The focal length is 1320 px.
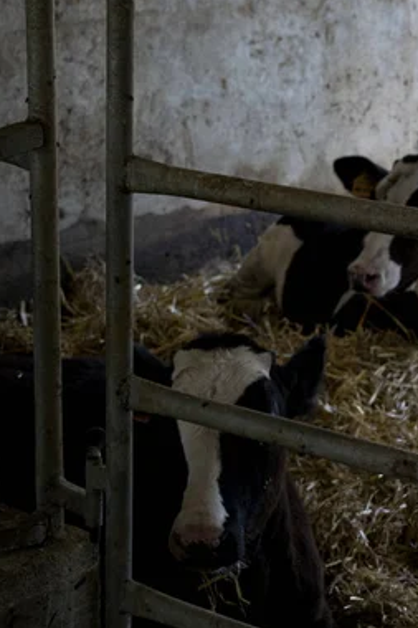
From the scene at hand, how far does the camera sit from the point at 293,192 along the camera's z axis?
209 cm

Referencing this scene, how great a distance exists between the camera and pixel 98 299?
19.0ft

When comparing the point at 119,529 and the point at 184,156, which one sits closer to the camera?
the point at 119,529

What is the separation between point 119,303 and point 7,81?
137 inches

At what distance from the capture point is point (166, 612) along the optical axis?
2398mm

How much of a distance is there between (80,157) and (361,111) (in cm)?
200

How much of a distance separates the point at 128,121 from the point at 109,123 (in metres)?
0.03

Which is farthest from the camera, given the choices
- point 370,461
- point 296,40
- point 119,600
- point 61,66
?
point 296,40

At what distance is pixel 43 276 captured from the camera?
2.28 meters

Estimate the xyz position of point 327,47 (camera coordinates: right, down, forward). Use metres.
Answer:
(0.63, -1.40, 6.99)

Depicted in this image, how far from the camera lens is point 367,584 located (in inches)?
146

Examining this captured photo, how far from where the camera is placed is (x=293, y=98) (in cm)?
689

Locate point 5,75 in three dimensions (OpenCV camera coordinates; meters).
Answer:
(-0.84, -0.99, 5.54)

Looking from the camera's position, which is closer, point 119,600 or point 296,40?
point 119,600

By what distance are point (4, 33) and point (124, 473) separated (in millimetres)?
3523

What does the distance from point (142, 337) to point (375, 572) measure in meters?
1.98

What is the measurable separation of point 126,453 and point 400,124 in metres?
5.55

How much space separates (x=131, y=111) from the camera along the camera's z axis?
2.19m

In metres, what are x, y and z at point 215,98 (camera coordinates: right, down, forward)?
(0.03, -1.05, 6.49)

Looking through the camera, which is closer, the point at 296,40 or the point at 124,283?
the point at 124,283

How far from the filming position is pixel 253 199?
211 cm

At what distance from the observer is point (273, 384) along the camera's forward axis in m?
3.32

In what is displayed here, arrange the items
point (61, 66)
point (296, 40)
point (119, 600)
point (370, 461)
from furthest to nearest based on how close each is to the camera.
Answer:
point (296, 40) > point (61, 66) > point (119, 600) > point (370, 461)
